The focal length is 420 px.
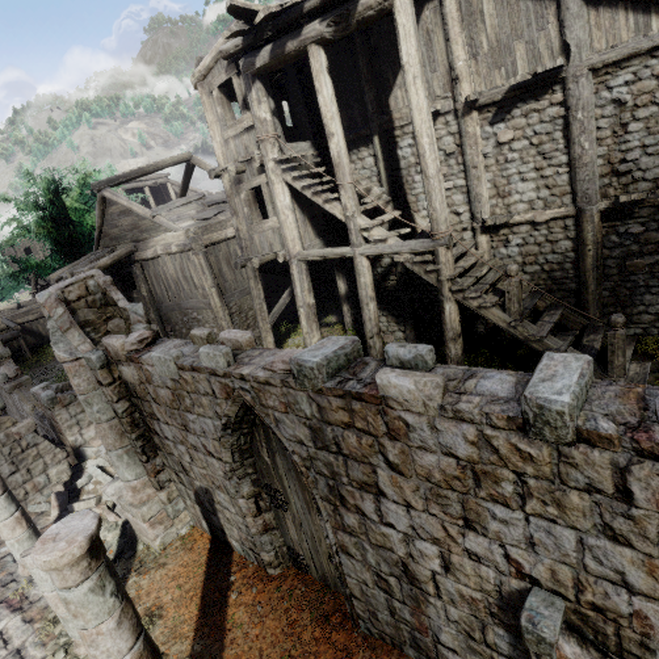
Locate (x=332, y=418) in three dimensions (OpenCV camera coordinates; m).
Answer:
(0.04, 1.00, 4.71)

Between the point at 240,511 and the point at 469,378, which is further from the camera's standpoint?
the point at 240,511

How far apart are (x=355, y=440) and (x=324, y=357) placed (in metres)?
0.97

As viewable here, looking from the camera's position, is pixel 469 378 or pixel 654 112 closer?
pixel 469 378

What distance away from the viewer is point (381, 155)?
11878mm

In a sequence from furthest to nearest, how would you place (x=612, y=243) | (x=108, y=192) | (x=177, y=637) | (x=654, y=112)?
(x=108, y=192), (x=612, y=243), (x=654, y=112), (x=177, y=637)

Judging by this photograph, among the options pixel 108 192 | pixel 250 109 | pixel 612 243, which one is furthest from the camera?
pixel 108 192

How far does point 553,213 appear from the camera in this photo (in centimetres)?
985

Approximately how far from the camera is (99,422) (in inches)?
329

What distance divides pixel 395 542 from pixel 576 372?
9.50 ft

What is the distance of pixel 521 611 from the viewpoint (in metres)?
3.66

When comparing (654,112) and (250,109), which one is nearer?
(654,112)

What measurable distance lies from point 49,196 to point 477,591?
32.2 metres

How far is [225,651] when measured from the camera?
648cm

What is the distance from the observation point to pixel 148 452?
8.62 meters

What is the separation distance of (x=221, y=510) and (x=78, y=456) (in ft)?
24.2

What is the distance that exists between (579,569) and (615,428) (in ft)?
4.61

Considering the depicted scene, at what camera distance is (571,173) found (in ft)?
30.8

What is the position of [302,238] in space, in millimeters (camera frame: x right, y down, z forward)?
(-801, -2707, 12587)

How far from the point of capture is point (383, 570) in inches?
204

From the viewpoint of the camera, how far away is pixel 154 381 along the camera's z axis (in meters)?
7.28

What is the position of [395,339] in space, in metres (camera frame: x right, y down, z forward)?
(2.25, 0.35, 14.18)

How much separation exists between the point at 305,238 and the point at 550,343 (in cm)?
729
